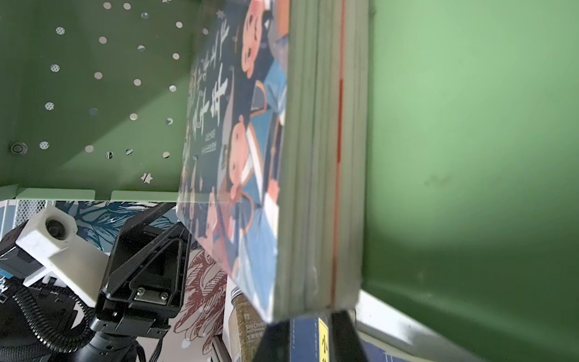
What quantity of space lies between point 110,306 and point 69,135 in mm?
142

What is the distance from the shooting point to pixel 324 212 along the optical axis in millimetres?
85

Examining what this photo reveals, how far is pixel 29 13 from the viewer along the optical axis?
0.816ft

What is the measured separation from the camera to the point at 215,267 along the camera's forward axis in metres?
0.761

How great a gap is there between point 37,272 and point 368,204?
0.309 m

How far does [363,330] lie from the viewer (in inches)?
11.20

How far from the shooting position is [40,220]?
274 millimetres

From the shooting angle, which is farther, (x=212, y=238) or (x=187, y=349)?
(x=187, y=349)

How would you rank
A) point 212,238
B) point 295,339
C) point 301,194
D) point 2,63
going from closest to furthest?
point 301,194
point 212,238
point 2,63
point 295,339

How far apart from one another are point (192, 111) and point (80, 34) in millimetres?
120

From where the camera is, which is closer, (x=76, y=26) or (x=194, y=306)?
(x=76, y=26)

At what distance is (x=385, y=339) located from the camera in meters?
0.260

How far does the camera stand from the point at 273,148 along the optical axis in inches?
3.28

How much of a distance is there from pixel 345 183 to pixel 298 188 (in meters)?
0.015

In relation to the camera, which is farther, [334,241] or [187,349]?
[187,349]

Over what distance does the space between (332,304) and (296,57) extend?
0.062 metres

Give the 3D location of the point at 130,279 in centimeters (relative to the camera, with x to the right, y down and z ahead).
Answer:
(-13.5, 7.6, 28.7)

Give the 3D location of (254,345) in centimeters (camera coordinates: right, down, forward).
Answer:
(-4.3, 19.5, 43.3)

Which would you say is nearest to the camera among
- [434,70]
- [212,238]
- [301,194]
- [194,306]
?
[434,70]

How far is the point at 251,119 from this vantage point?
0.099m

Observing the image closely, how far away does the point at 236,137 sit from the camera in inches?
4.52

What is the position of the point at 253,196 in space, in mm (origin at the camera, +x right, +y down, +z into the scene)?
(-10, 4, 96)

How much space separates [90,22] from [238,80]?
0.234m
